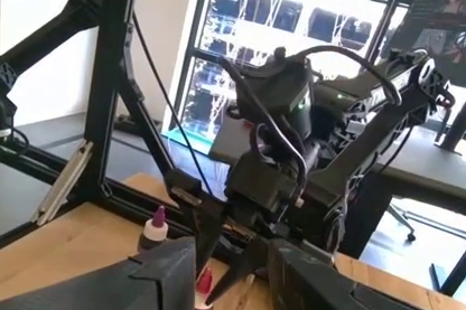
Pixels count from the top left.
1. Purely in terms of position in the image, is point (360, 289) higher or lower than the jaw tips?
lower
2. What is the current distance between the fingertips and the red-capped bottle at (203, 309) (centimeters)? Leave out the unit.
26.1
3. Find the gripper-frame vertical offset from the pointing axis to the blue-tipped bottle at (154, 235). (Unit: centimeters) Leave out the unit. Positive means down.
14.7
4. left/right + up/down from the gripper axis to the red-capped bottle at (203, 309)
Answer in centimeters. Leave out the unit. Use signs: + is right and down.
[-1.0, 17.6]
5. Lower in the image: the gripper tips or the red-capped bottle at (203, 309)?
the red-capped bottle at (203, 309)
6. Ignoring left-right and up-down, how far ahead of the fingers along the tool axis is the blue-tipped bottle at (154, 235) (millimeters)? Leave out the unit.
290
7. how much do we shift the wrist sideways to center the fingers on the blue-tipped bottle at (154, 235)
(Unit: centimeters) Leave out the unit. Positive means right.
-6.8
